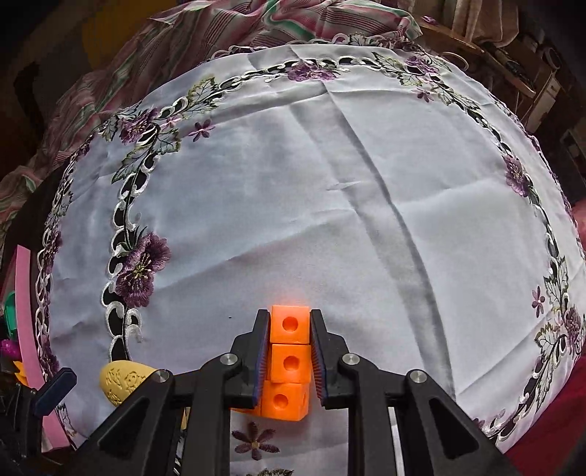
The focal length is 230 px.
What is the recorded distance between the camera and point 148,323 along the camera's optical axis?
0.137 m

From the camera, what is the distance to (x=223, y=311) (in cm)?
13.6

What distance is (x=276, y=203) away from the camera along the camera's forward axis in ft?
0.514

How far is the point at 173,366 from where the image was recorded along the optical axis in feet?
0.412

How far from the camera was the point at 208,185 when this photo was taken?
16.8 cm

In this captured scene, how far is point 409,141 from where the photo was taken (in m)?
0.166

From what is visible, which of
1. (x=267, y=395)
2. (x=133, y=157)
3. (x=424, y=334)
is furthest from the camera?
(x=133, y=157)

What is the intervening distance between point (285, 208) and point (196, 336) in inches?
4.18

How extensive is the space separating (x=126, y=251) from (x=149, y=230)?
3.0 cm

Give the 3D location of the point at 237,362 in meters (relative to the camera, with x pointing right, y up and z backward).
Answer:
(-0.019, -0.040, -0.076)

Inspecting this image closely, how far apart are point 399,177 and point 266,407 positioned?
0.180 m

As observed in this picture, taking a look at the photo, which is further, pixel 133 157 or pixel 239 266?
pixel 133 157

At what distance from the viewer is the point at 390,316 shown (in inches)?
4.90

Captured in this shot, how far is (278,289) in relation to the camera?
0.138 meters

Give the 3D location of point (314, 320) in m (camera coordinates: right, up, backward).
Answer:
(0.013, -0.032, -0.107)

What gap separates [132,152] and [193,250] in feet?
0.557

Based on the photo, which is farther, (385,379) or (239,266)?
(239,266)

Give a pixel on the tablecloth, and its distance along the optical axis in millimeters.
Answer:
(366,200), 151 millimeters
